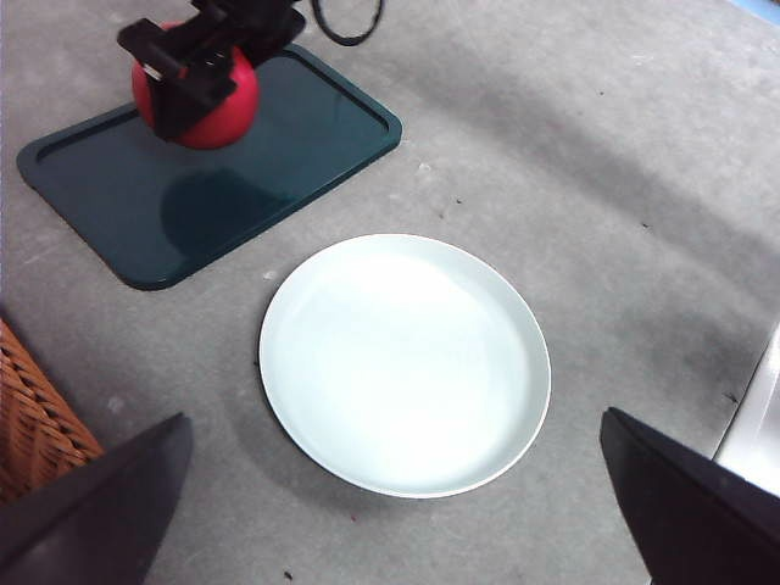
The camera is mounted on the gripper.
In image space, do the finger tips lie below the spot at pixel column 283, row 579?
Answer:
no
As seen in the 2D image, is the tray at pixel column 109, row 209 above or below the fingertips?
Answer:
above
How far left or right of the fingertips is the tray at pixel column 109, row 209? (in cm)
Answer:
left: 20.4 cm
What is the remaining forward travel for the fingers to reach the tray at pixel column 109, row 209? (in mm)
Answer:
281 mm
